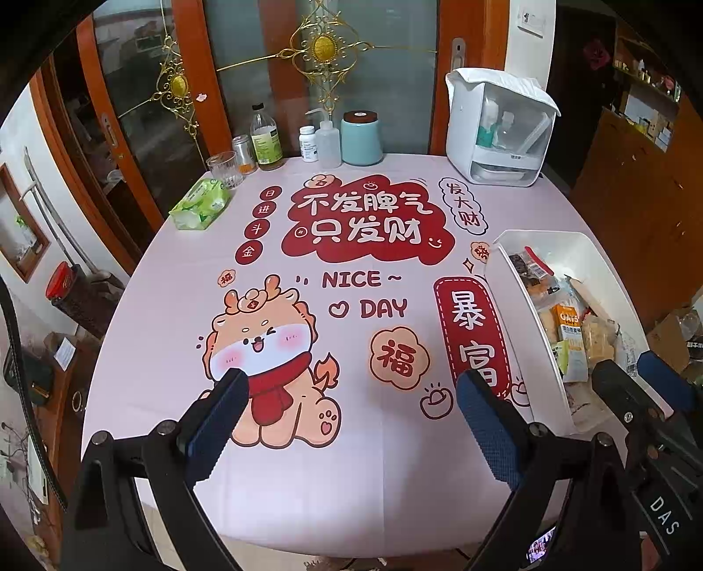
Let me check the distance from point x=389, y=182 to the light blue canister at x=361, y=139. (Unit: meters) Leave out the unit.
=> 0.132
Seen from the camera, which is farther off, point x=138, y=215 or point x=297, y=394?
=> point x=138, y=215
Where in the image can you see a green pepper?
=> no green pepper in view
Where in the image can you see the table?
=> x=273, y=496
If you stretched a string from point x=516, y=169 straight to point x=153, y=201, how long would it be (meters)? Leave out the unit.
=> 1.252
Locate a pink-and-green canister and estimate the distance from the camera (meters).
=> not found
